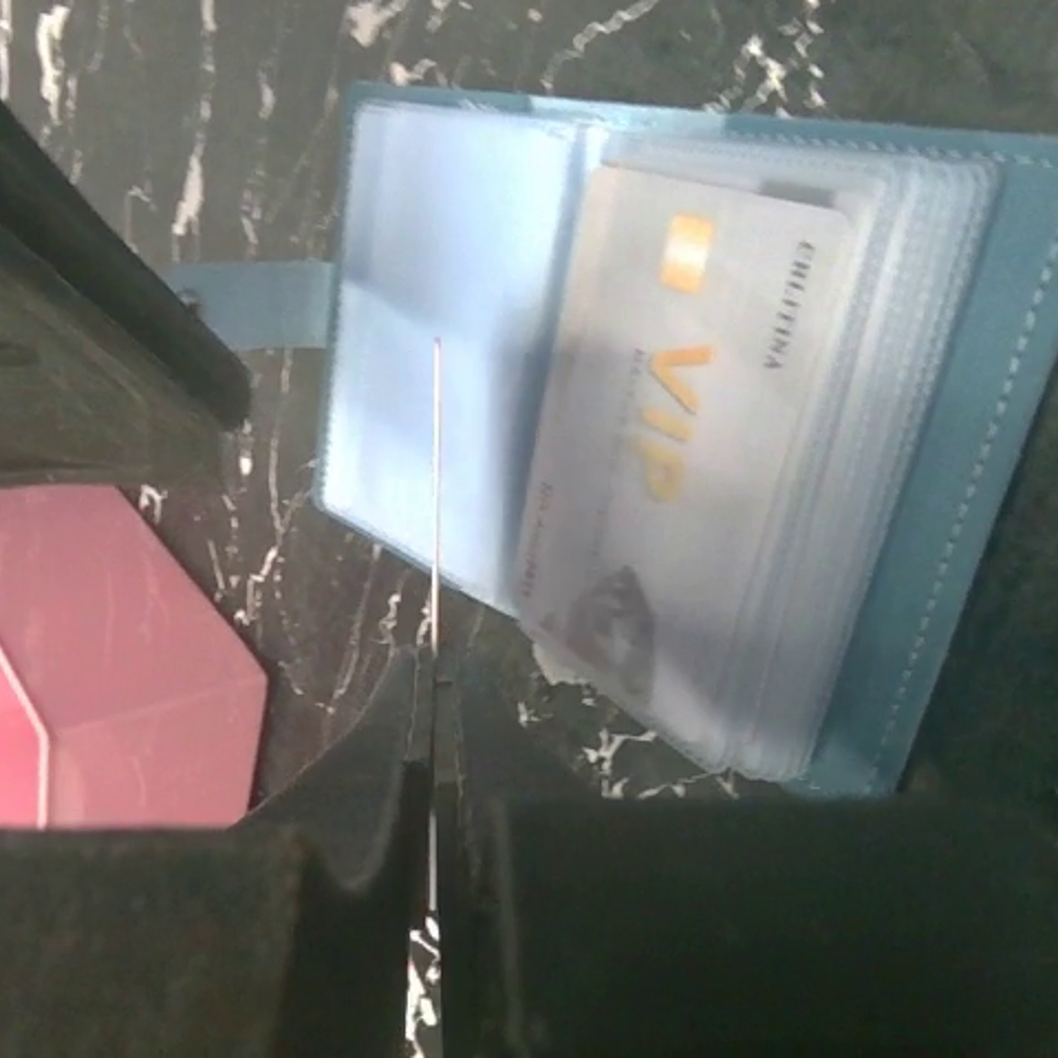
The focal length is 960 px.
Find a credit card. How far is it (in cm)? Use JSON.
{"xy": [713, 265], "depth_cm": 14.4}
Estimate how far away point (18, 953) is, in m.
0.03
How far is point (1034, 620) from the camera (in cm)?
13.2
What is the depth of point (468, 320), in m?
0.19
